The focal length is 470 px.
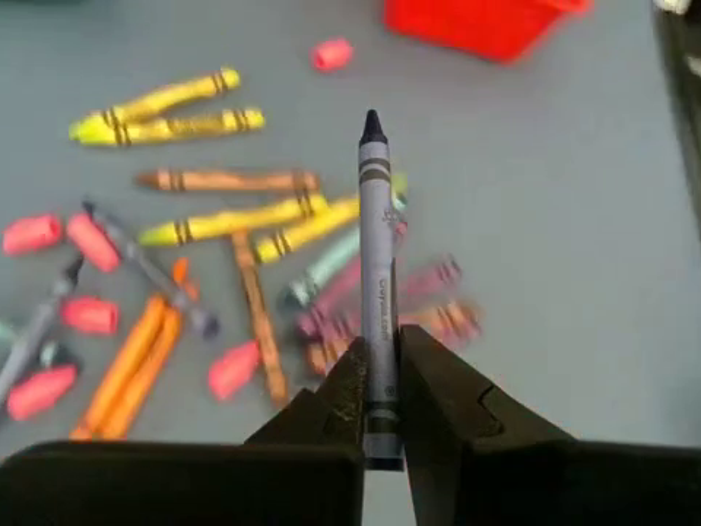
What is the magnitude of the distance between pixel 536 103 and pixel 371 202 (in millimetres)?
244

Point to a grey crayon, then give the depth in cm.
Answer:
[373, 249], 10.8 cm

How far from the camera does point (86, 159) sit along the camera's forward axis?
0.23 m

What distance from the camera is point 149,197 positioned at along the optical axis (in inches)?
8.88

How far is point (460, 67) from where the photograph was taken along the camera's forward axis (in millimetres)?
307

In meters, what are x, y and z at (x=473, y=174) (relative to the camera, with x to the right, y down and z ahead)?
(0.070, -0.050, 0.276)

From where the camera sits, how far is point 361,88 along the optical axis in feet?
0.92

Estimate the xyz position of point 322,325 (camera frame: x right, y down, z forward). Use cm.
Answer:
(-1.3, 2.8, 21.4)

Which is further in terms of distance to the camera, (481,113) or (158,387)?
(481,113)

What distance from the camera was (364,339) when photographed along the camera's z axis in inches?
3.80

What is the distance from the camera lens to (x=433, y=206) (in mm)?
261

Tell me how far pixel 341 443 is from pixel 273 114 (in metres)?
0.23

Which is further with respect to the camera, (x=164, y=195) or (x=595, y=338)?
(x=595, y=338)

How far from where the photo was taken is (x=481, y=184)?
275 mm

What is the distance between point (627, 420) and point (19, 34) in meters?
0.37

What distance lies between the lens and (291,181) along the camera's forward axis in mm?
240

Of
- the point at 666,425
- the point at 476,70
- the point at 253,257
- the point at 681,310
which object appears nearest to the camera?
the point at 253,257

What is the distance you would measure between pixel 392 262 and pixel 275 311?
0.395 ft
